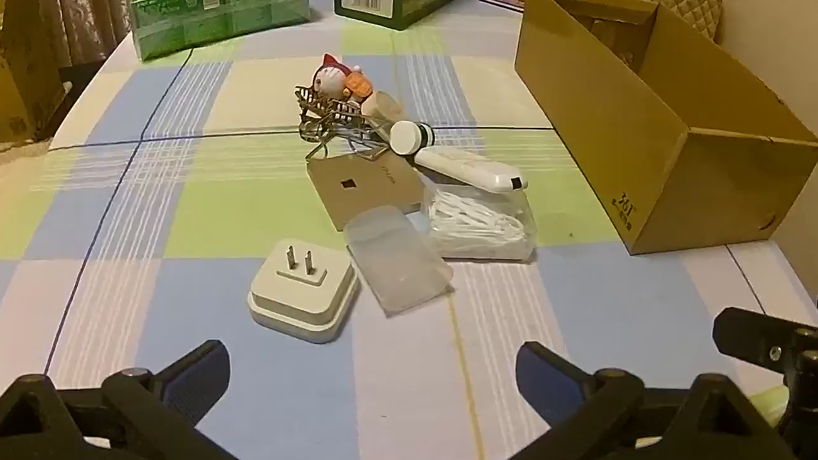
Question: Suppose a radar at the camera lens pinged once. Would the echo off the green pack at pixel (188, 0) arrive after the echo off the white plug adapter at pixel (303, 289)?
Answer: yes

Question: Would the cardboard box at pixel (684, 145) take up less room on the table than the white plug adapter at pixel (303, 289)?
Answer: no

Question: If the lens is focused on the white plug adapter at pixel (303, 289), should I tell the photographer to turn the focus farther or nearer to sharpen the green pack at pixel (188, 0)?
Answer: farther

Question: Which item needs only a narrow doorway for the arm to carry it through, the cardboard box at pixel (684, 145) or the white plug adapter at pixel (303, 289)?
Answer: the white plug adapter

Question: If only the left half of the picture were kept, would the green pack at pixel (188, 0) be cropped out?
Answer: no

